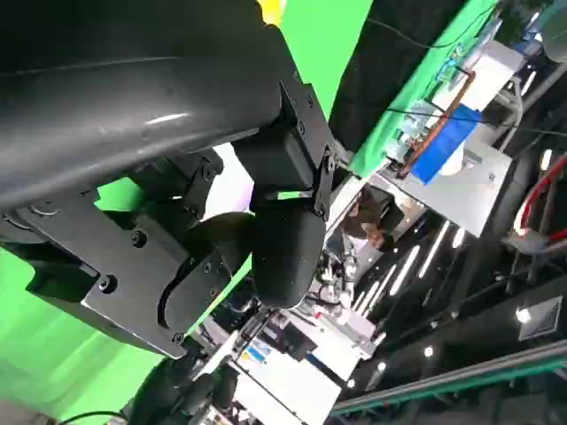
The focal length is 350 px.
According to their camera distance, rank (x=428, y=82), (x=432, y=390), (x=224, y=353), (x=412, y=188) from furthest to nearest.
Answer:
(x=432, y=390) → (x=224, y=353) → (x=412, y=188) → (x=428, y=82)

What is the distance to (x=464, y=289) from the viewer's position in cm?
495.5

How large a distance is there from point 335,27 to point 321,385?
320.7cm

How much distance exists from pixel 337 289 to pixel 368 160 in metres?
1.810

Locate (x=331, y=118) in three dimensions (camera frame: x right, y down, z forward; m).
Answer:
(0.127, -0.281, 1.020)

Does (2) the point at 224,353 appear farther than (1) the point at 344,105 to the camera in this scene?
Yes

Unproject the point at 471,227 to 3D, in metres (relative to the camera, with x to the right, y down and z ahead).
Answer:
(0.700, 0.051, 1.325)

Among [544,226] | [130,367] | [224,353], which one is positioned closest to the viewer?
[130,367]

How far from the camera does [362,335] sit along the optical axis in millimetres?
2827

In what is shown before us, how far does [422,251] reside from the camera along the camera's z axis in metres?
5.948

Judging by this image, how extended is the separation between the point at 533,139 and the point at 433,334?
350.2cm

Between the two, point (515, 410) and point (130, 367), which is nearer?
point (130, 367)

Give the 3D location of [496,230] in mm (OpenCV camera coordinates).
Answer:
(3264, 264, 5430)

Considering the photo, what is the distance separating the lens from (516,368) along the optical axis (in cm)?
294.6

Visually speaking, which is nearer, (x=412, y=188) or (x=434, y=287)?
(x=412, y=188)

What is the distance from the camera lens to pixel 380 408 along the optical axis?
4141 millimetres

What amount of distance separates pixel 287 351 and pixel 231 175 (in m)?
2.950

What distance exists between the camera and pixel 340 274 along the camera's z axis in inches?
106.35

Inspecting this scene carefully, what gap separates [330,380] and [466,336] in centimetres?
204.6

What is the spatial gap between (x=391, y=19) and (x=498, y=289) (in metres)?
4.603

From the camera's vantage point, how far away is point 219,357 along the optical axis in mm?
1780

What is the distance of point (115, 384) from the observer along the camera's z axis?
535mm

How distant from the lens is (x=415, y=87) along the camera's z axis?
0.837m
